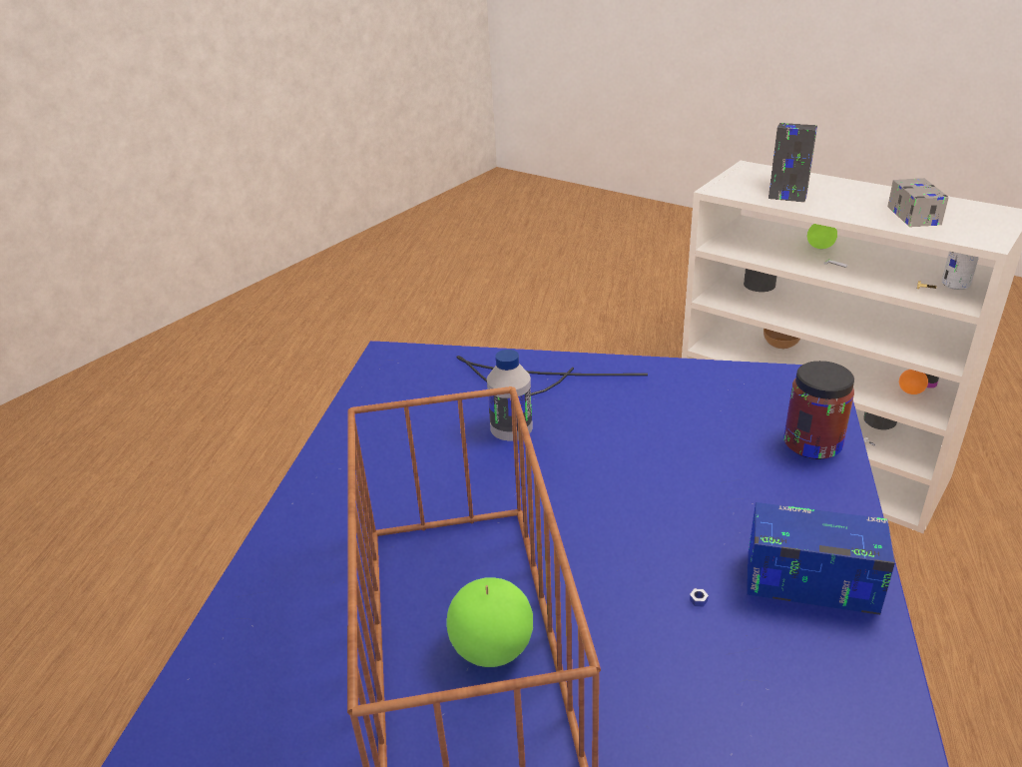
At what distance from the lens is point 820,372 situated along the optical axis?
1.024 metres

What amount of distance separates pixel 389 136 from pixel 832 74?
6.649ft

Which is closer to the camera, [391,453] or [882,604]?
[882,604]

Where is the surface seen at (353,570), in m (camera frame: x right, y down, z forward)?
(-0.128, 0.152, 0.682)

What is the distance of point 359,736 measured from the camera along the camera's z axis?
587 mm

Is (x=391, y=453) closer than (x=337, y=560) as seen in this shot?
No

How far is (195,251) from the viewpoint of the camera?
3.428m

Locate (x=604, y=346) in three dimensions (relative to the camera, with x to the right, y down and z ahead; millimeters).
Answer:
(347, -139, 3123)

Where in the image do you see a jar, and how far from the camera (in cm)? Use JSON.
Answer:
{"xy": [819, 409], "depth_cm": 100.7}

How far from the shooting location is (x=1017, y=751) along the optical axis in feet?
5.622

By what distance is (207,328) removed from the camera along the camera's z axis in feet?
11.126

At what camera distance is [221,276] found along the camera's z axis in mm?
3565

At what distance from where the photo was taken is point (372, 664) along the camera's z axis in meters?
0.752

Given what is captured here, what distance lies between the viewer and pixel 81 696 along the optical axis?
193.7 centimetres

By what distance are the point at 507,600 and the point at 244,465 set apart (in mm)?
2019

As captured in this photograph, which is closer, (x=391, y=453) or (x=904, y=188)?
(x=391, y=453)

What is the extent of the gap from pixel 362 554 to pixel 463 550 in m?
0.174

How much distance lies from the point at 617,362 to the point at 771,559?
485 millimetres
